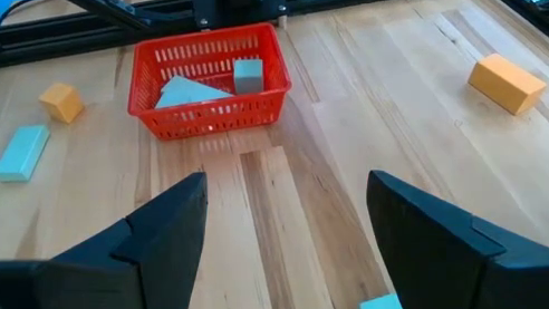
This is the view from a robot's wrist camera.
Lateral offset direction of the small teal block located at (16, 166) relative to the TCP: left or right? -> left
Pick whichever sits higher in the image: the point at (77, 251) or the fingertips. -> the fingertips
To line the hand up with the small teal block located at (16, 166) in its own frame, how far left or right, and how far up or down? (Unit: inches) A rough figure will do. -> 10 to the left, 4 down
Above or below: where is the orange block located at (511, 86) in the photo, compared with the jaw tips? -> above
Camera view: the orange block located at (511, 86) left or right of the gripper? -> right
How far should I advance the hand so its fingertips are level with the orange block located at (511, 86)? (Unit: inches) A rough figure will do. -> 10
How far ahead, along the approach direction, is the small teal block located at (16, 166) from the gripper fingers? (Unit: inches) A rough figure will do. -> 9
